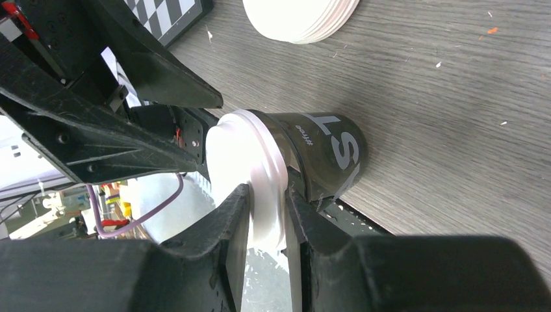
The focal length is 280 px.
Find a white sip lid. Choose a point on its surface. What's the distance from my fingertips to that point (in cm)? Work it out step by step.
Where the fingertips would meet: at (266, 193), depth ≈ 14.9 cm
White sip lid: at (245, 160), depth ≈ 14.3 cm
Forward = object depth - fingertip depth = 14.3 - 14.9 = -0.6 cm
Right of the fingertips ≈ -1.0 cm
Down from the fingertips ≈ -1.7 cm
Total distance = √(forward² + right² + down²) = √((-0.6)² + (-1.0)² + (-1.7)²) = 2.1 cm
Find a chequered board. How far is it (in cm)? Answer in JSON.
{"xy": [165, 15], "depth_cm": 38.1}
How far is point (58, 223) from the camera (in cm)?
120.5
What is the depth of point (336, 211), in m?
0.26
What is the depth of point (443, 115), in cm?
17.7
